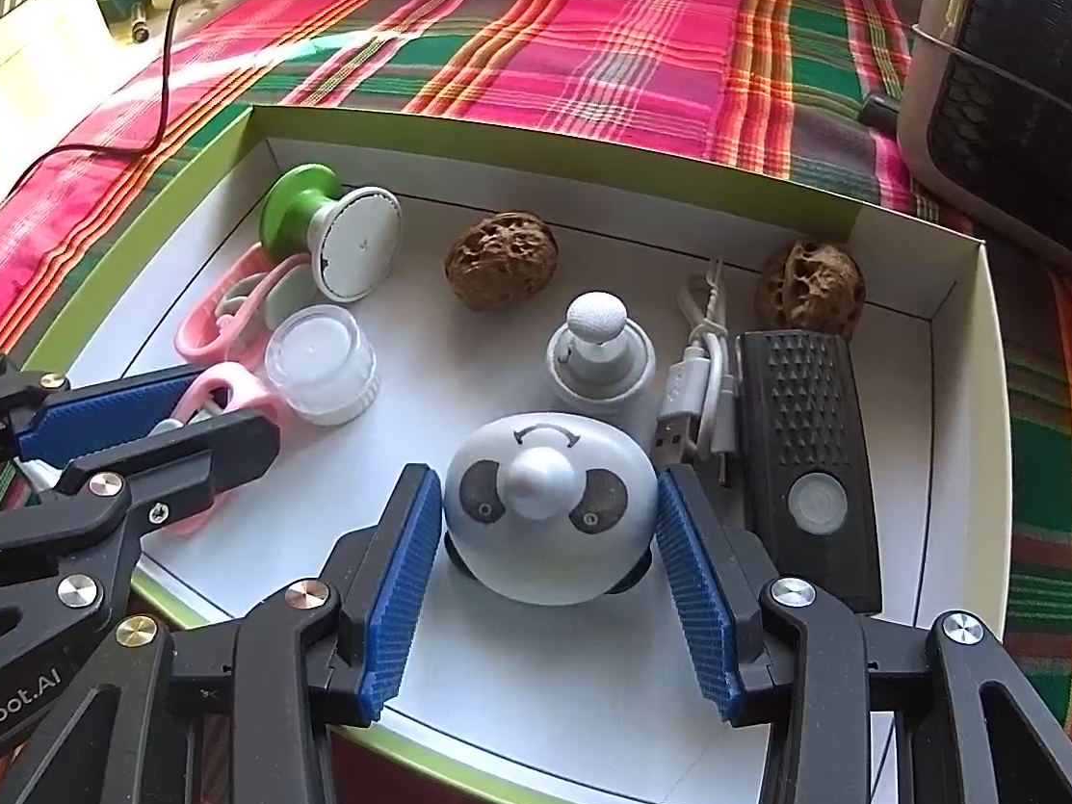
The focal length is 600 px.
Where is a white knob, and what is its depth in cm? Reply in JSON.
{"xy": [538, 482], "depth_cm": 10.6}
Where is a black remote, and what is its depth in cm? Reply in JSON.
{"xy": [800, 422], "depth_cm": 11.6}
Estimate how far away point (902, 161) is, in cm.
20.3
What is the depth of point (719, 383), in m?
0.129
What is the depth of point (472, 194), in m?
0.187
